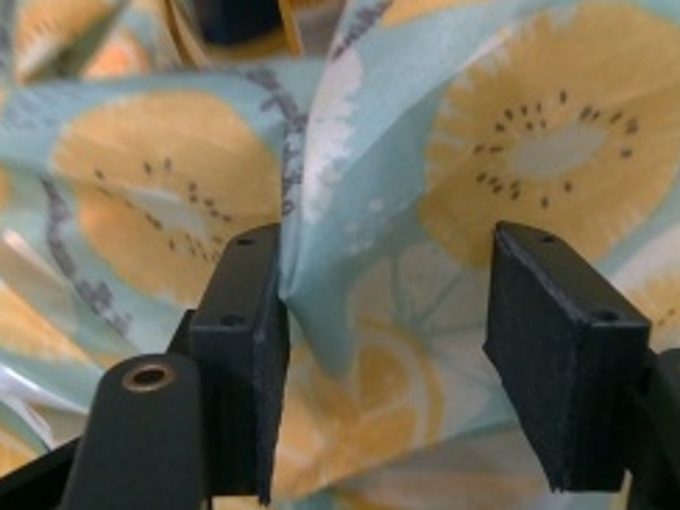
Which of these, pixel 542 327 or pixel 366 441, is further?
pixel 366 441

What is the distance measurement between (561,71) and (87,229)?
0.093 metres

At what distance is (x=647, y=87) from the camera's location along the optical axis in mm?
94

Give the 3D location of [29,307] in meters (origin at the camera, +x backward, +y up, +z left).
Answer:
(-0.129, -0.011, 0.066)

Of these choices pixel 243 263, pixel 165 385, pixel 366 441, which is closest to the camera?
pixel 165 385

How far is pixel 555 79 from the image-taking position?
90mm

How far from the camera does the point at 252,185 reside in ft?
0.343

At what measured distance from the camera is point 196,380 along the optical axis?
2.64 inches

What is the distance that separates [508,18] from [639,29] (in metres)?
0.022

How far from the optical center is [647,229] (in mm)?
106

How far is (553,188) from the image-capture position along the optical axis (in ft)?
0.325

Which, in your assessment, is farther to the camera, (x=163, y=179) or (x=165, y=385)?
(x=163, y=179)

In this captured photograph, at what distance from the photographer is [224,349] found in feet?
0.234

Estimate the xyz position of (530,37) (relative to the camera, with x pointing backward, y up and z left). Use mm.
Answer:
(-87, 32, -28)

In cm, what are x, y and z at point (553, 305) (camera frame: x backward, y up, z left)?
(-7.8, -0.6, -2.7)

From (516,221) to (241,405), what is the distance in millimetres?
55

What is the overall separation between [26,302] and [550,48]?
0.114 meters

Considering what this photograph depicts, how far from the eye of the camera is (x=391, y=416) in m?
0.109

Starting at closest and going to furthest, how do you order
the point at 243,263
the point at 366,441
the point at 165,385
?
1. the point at 165,385
2. the point at 243,263
3. the point at 366,441

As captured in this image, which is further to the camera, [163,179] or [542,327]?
[163,179]

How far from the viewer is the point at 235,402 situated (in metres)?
0.073

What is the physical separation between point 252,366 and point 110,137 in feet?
0.189
